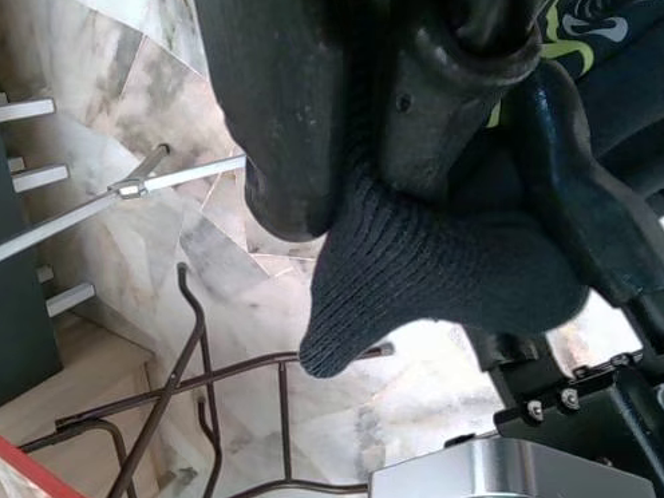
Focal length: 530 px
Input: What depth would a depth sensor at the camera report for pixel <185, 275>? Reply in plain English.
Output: Around 1262 mm.
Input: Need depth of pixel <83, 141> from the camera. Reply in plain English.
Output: 1325 mm from the camera.
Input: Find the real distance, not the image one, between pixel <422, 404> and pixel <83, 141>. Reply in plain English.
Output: Roughly 1036 mm.
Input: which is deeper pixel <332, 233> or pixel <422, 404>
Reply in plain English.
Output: It would be pixel <422, 404>.
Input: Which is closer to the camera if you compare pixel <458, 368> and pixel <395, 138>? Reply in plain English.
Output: Looks like pixel <395, 138>.
